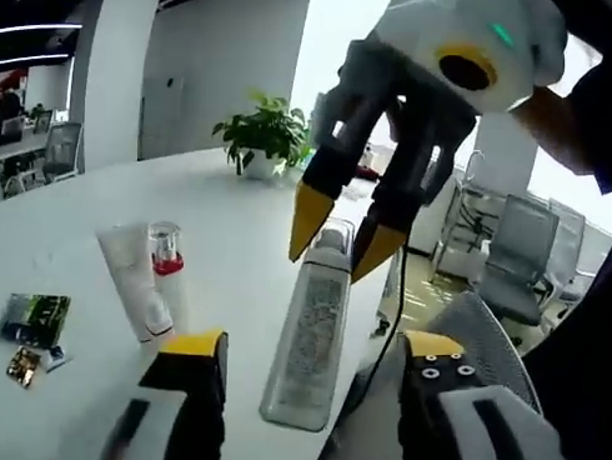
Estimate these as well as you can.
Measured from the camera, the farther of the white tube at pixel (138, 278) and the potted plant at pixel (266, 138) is the potted plant.
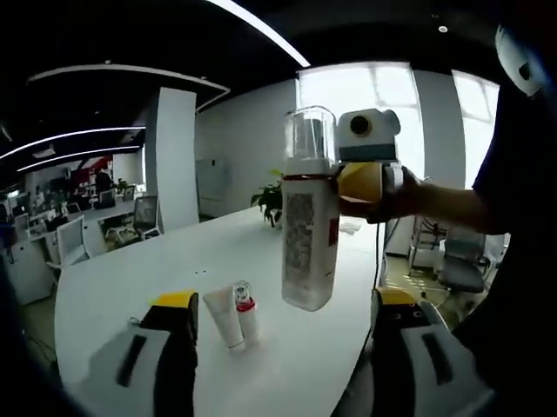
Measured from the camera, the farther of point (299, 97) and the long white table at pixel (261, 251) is point (299, 97).
